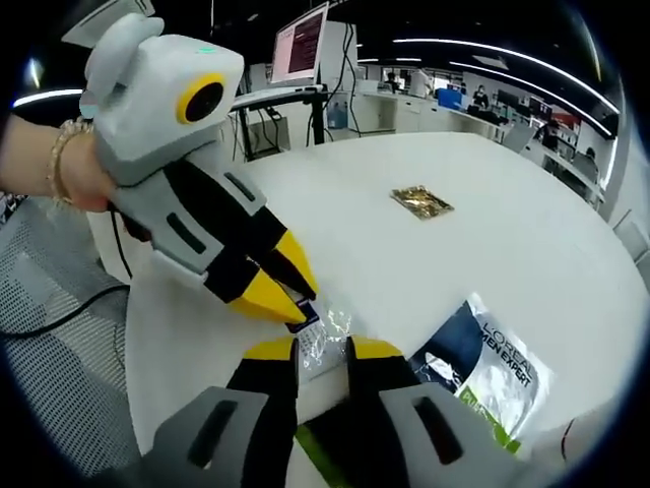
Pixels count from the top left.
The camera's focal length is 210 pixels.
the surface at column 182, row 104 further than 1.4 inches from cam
yes

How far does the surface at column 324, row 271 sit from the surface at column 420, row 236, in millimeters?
104 millimeters

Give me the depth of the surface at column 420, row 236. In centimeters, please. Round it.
20 centimeters

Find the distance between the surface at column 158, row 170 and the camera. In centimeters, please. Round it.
9 centimeters

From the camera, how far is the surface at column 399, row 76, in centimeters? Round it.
368 centimeters

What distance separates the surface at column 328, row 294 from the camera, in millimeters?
156 millimeters

